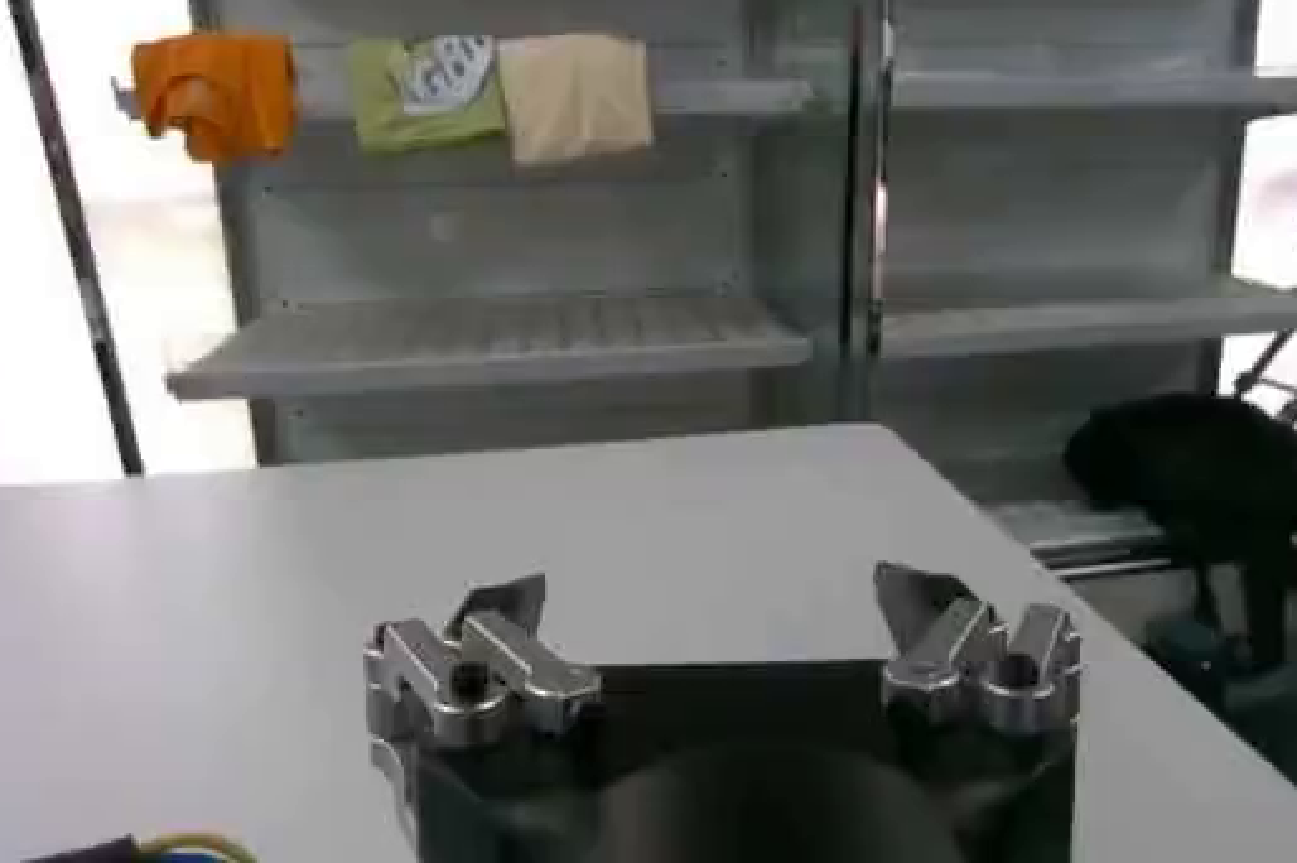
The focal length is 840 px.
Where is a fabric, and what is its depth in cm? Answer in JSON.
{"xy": [213, 76], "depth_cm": 102.3}
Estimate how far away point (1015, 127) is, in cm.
159.1
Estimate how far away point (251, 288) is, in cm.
146.5
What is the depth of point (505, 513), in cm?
56.9
